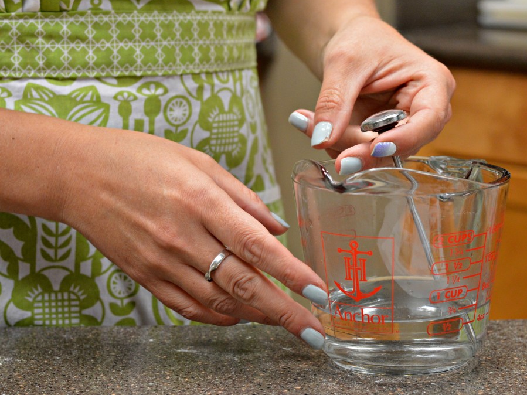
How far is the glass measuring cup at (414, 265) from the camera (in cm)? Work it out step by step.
Edges: (408, 157), (408, 375)
True span ≈ 12.1 cm
Span in the image = 375 − 157 = 218 px
Focal length ≈ 1400 px
Distance from the camera = focal length × true span / span in the image = 1400 × 12.1 / 218 = 77.7 cm
